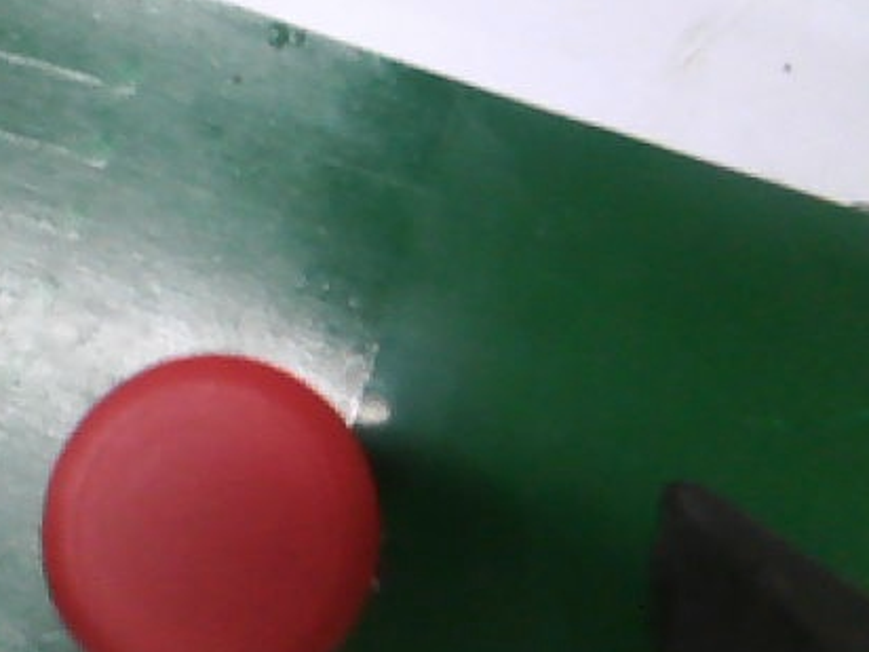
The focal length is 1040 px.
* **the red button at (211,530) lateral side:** left
